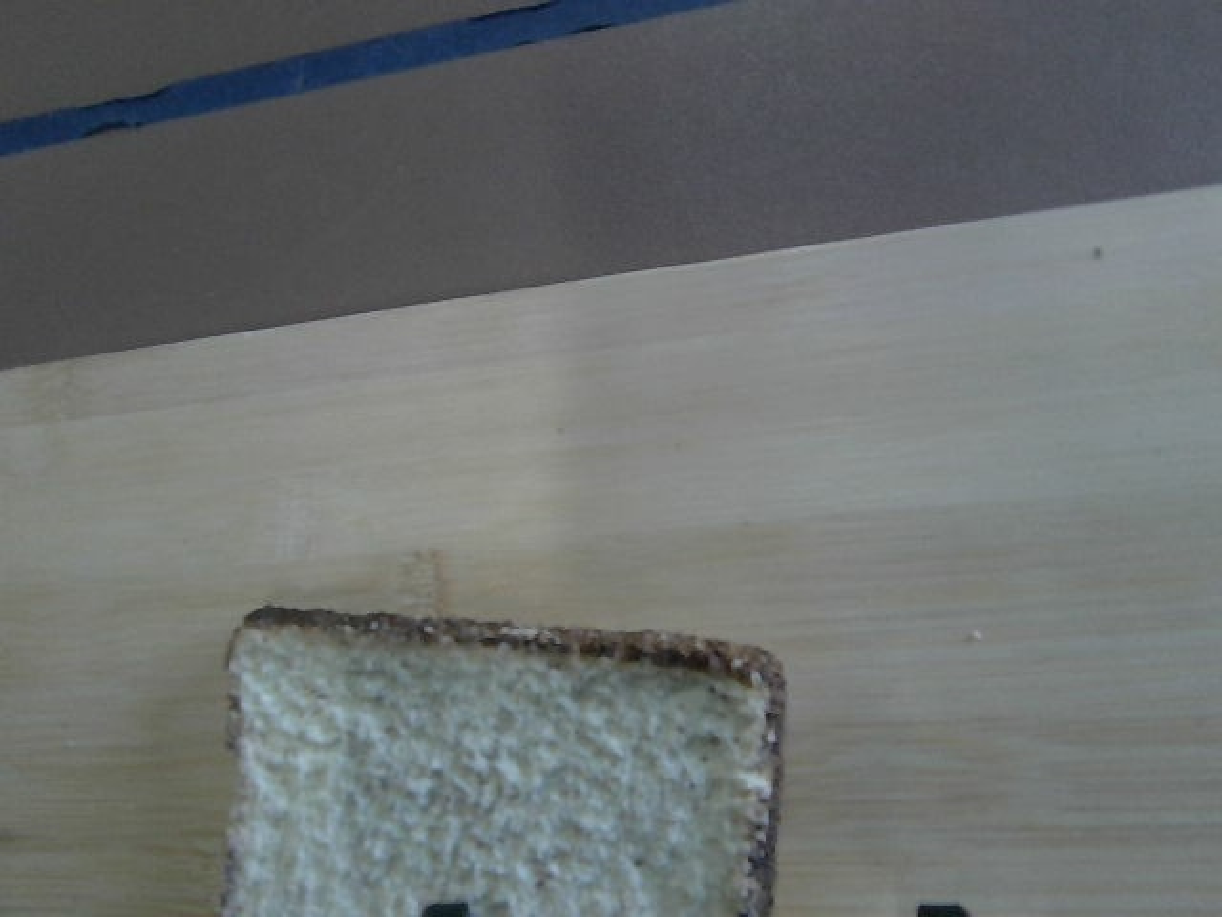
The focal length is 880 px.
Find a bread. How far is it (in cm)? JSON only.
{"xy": [503, 768], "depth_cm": 16.9}
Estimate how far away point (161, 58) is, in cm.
23.7
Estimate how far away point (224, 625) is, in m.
0.197
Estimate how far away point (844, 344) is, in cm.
17.5
